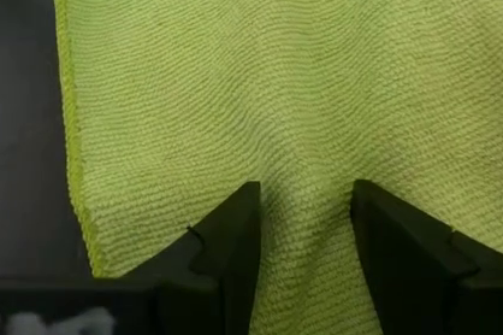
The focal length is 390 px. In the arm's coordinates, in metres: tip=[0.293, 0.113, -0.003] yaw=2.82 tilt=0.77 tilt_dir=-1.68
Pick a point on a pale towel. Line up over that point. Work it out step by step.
Pale towel: at (303, 248)
Spot straight below the gripper: (306, 193)
Gap right in the picture ≈ -0.002 m
Gap up in the picture ≈ -0.014 m
Picture right, in the arm's axes = (cos(yaw), sin(yaw)) = (cos(2.82), sin(2.82)) = (-0.949, 0.316)
Picture up, in the arm's axes = (-sin(yaw), cos(yaw)) = (-0.316, -0.949)
Move = gap right × picture right + gap up × picture up = -0.002 × (-0.949, 0.316) + (-0.014) × (-0.316, -0.949) = (0.006, 0.013) m
New position = tip + move = (0.293, 0.113) + (0.006, 0.013) = (0.299, 0.126) m
Distance to move = √(0.006² + 0.013²) = 0.014 m
Lined up already (within 0.02 m)? 0.014 < 0.02, so yes
